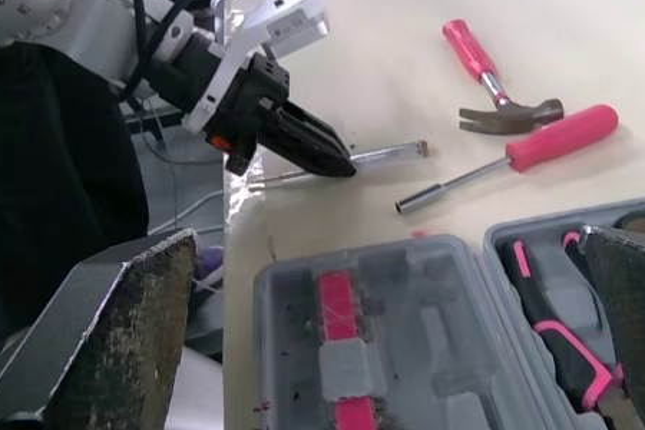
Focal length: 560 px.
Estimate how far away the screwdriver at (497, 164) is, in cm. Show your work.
Physical size ≈ 16.4 cm
Endpoints: (396, 208), (617, 113)
Apparent size = √((617 − 396)² + (208 − 113)²) = 241 px
Distance from the camera = focal length × physical size ÷ apparent size = 560 × 16.4 ÷ 241 = 38.1 cm
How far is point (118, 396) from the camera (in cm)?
6.7
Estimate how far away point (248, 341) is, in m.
0.302
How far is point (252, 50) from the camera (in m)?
0.342
